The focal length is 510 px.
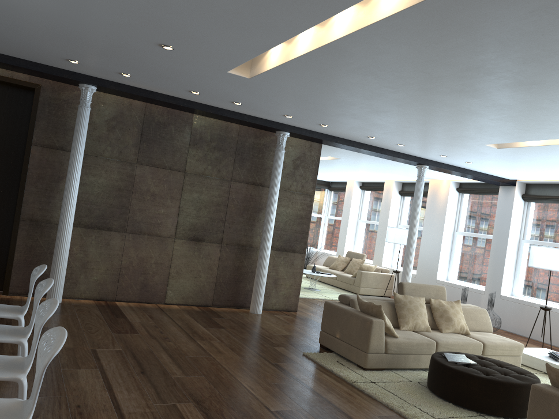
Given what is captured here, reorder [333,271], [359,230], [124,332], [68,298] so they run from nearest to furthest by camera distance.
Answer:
1. [124,332]
2. [68,298]
3. [333,271]
4. [359,230]

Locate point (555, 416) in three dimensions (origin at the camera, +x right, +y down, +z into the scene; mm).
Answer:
(1965, 1480, 3637)

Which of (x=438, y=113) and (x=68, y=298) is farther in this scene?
(x=68, y=298)

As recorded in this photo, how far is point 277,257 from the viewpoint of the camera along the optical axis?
8.47 m

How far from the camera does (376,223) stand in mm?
14709

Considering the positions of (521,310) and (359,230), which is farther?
(359,230)

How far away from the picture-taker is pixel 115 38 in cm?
488

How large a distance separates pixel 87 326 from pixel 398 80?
4275mm

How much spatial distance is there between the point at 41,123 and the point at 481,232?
909 cm

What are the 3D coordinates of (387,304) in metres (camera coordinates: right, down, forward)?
(1.37, 1.20, 6.49)

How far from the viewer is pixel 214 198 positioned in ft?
26.0

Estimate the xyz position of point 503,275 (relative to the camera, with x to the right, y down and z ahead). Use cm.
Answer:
(452, 134, 1030)

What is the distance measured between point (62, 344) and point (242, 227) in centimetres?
583

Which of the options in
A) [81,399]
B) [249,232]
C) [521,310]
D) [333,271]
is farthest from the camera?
[333,271]

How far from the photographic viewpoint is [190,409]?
3.88 m

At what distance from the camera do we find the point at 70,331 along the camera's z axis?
5.51m

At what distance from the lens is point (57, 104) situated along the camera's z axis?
687cm

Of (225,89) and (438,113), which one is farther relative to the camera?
(225,89)

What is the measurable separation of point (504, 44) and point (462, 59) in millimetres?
444

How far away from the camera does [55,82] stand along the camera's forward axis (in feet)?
22.5

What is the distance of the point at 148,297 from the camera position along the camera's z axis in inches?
297

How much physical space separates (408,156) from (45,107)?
5860 mm

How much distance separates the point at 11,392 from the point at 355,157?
7958 mm
